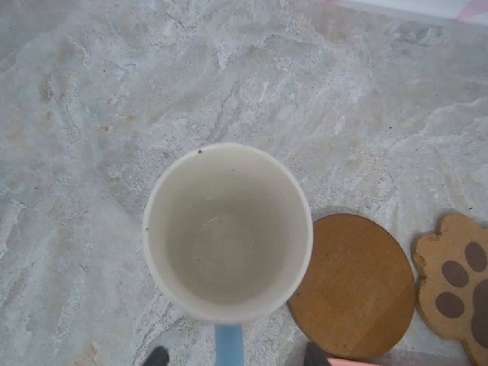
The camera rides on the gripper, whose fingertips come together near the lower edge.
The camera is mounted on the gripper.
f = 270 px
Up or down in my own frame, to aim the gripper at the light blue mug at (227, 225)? down
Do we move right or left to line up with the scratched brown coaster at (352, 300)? right
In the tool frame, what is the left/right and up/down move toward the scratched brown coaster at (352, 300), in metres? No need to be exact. right 0.10; down 0.08
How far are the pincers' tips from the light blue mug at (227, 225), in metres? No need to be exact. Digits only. 0.14
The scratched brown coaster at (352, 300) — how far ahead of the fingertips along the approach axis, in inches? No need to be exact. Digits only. 4
